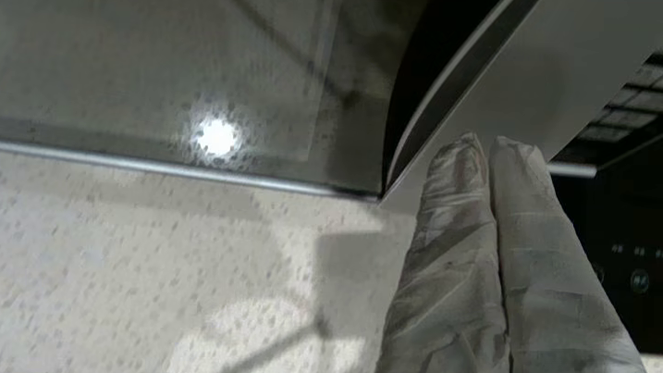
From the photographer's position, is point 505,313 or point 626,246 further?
point 626,246

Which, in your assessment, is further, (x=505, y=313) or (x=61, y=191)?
(x=61, y=191)

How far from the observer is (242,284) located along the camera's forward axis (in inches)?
12.49

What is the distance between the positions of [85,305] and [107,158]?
74 millimetres

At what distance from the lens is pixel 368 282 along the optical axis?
0.32 m

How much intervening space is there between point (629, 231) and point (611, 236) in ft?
0.04

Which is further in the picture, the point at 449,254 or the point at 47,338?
the point at 47,338

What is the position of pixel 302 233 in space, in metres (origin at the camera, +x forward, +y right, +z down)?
(0.327, -0.013, 0.025)

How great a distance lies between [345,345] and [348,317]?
0.58 inches

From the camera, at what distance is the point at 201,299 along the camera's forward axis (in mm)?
314

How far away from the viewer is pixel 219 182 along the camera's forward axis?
12.98 inches

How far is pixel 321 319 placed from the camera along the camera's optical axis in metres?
0.32

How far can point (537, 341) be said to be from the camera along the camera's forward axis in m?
0.08

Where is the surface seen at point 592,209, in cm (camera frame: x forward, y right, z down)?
(34.3, 15.7, 1.4)

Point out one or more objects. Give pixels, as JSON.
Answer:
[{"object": "curved silver door handle", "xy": [594, 31]}]

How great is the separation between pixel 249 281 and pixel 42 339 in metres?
0.10

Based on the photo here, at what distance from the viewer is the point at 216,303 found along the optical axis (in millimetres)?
314

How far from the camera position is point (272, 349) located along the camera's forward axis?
0.31m
